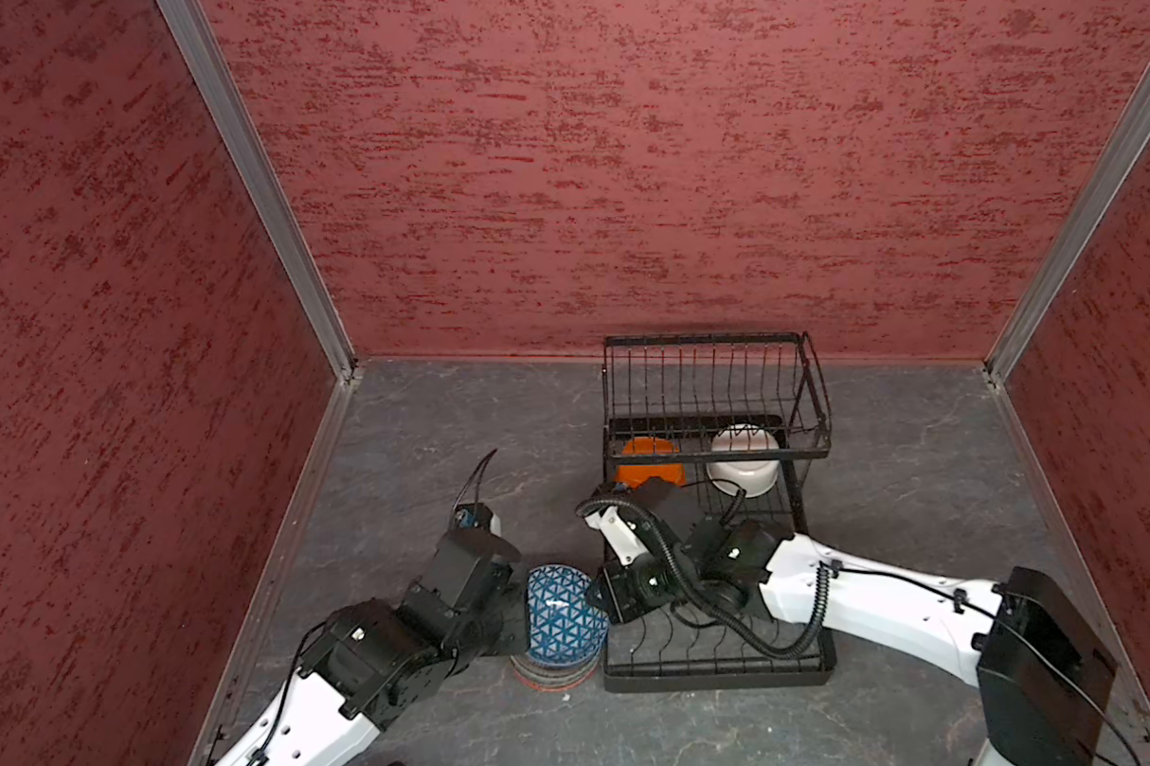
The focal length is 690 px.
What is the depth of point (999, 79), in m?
0.889
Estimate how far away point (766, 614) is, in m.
0.603
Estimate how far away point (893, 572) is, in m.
0.534
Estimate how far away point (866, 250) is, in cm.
108.6
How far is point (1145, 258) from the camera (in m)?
0.922
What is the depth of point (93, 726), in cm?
69.5
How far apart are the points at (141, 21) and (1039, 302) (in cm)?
131.6
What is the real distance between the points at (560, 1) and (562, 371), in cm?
58.2
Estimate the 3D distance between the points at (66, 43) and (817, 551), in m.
0.867
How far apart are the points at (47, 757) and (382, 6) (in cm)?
87.2
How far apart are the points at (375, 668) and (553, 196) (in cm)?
73.6
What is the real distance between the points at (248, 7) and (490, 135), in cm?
30.8
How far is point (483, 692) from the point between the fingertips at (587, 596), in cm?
19.8
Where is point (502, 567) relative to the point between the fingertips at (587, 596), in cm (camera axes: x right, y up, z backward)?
-5.1, 8.5, 24.4
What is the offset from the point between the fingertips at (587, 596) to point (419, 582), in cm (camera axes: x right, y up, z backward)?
-11.6, 7.5, 25.6
